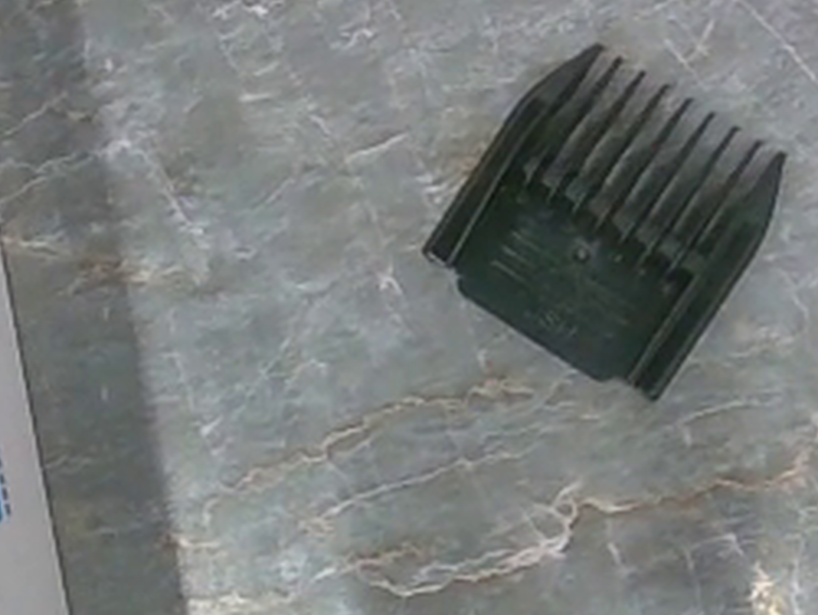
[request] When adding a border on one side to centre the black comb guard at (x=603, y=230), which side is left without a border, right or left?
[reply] left
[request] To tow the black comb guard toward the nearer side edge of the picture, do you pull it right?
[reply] yes
